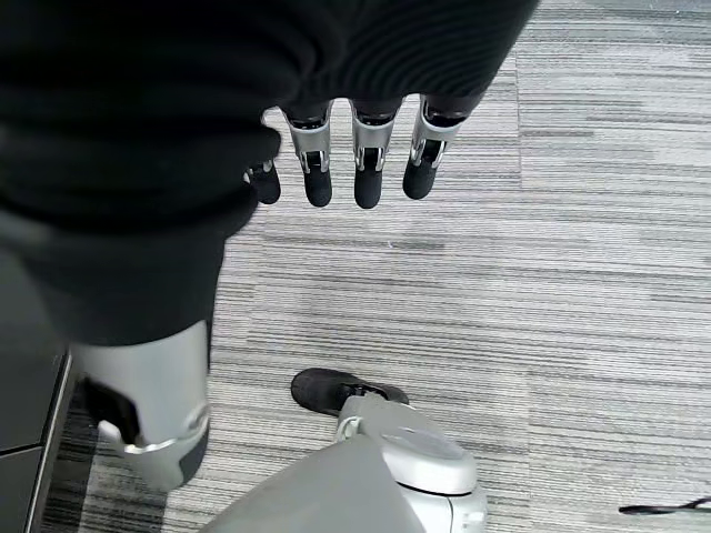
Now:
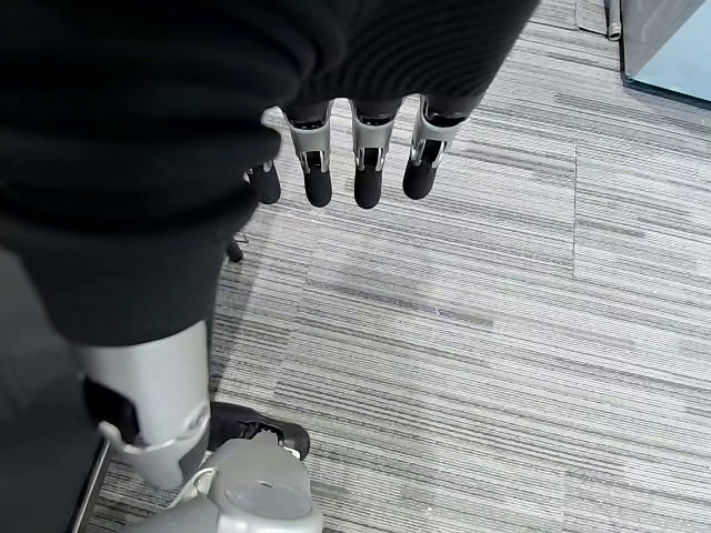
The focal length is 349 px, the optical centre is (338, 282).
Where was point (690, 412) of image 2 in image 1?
[655, 299]
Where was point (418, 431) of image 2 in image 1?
[381, 354]
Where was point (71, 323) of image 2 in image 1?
on the gripper
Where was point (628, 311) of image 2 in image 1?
[581, 211]
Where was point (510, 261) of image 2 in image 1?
[456, 185]
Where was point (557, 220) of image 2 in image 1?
[501, 136]
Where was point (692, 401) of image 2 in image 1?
[657, 288]
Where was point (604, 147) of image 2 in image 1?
[546, 53]
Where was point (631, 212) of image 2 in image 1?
[578, 114]
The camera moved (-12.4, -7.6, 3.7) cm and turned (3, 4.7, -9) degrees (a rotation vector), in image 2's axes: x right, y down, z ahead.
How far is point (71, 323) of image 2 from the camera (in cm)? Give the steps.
Same point in image 1: it moves with the camera, so can't triangulate
Depth ≈ 6.2 cm
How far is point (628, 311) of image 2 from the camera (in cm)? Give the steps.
Same point in image 1: (581, 211)
Lens distortion: small
Without the rotation = (581, 211) rotated by (-3, -4.7, 9) degrees = (546, 267)
Parallax in x = 546 − 628 = -82 px
Pixels from centre = 546 − 338 = 208 px
Depth = (focal length × move right − pixels from centre × move ahead) / parallax = (349 × (-12.4) − 208 × 3.7) / (-82) = (-4327.6 − 769.6) / (-82) = -5097.2 / (-82) = 62.2 cm
